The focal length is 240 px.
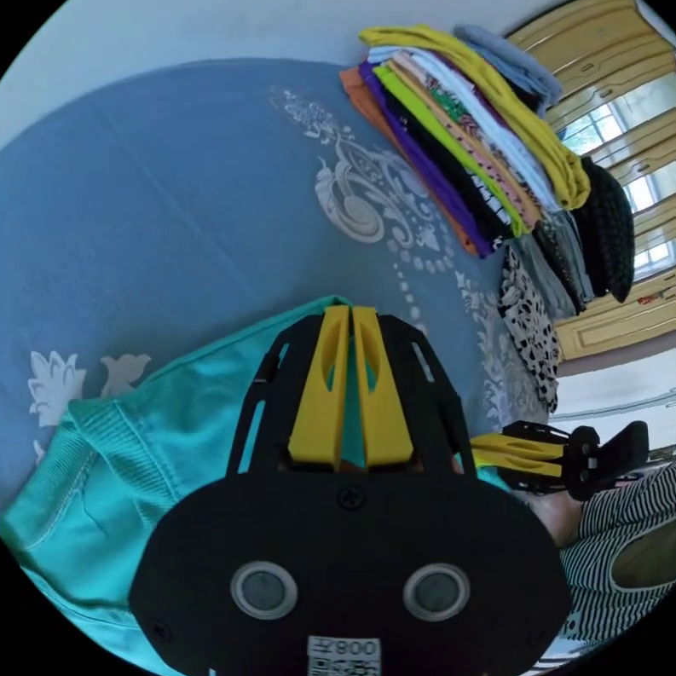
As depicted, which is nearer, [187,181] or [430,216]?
[187,181]

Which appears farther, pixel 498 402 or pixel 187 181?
pixel 498 402

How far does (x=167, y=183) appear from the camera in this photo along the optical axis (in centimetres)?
27.4

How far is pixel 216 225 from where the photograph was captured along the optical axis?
315mm

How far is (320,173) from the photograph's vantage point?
17.46 inches

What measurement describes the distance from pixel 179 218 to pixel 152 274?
0.097m

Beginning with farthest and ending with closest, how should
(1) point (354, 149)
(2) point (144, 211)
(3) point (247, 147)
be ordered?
(1) point (354, 149) > (3) point (247, 147) > (2) point (144, 211)

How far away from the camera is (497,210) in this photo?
1.783 feet

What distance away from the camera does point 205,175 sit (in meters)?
0.310

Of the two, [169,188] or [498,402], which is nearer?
[169,188]

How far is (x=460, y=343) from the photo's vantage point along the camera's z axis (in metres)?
0.589

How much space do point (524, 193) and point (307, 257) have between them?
0.632 meters

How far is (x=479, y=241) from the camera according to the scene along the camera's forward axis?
653 mm

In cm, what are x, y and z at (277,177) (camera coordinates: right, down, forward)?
(-11.9, -29.9, 38.4)

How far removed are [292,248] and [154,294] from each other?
0.739ft

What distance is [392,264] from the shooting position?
505 mm

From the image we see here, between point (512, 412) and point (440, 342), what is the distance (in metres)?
0.475

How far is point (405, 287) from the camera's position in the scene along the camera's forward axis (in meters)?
0.512

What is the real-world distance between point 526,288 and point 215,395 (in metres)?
1.183

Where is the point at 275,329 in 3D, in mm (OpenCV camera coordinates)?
(-80, -10, 303)

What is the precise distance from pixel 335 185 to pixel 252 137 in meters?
0.209

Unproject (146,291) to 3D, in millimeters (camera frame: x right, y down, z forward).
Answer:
(-246, -54, 248)

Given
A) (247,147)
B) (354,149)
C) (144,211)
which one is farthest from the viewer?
(354,149)
